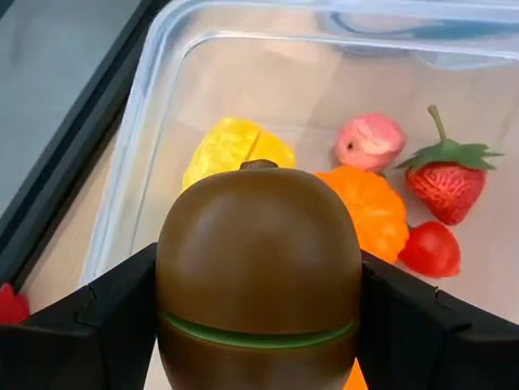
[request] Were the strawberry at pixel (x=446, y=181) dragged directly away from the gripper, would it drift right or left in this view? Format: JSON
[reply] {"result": "right"}
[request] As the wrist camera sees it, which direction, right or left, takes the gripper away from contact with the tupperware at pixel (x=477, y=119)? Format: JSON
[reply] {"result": "left"}
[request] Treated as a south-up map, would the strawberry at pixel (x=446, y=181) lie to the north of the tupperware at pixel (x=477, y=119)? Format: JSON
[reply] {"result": "yes"}
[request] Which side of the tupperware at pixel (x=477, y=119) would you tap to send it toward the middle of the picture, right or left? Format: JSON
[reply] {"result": "right"}
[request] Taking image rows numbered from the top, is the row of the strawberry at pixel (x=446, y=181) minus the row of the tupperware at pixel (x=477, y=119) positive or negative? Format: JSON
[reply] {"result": "positive"}
